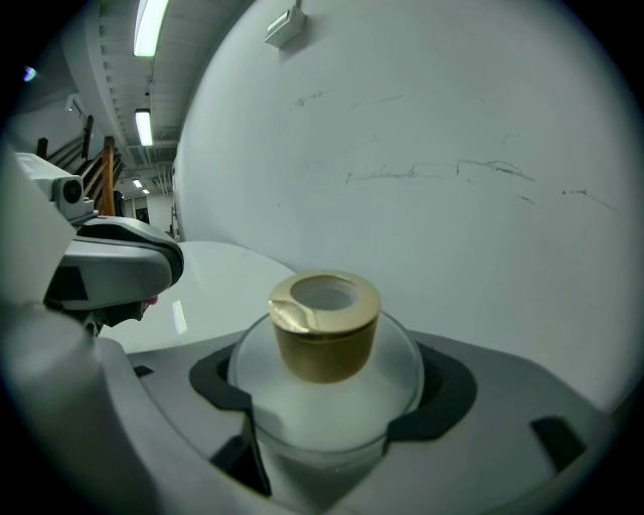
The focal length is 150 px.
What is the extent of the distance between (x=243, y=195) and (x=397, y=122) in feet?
1.296

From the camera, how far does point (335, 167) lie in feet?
0.637

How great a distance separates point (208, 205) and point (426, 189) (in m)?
0.858

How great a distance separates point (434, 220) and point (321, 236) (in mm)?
159

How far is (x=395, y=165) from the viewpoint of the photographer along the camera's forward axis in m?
0.147

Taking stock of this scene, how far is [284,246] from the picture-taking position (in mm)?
312

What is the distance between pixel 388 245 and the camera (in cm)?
17.9

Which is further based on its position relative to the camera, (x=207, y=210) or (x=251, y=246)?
(x=207, y=210)

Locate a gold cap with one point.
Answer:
[324,327]

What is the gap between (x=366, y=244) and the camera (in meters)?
0.198

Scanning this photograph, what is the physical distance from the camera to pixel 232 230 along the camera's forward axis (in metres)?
0.476

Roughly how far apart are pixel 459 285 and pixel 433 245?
54 millimetres

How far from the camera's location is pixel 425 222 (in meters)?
0.146

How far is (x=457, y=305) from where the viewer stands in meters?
0.139

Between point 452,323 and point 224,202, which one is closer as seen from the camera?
point 452,323

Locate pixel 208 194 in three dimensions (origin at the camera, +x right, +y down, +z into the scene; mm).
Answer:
(-554, -295, 605)

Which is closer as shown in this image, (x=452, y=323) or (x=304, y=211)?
(x=452, y=323)

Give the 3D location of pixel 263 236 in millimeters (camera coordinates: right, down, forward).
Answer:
(-148, -46, 357)
